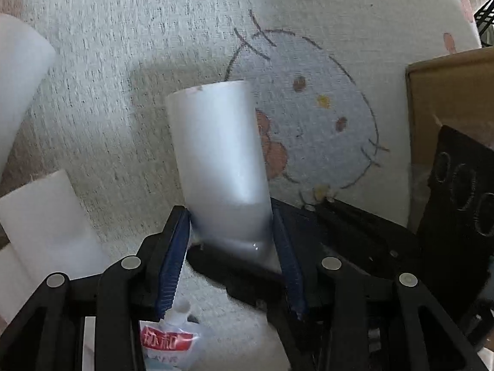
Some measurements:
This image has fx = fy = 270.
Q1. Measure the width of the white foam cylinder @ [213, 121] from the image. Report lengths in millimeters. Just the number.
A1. 38

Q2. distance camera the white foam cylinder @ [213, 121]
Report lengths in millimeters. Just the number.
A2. 104

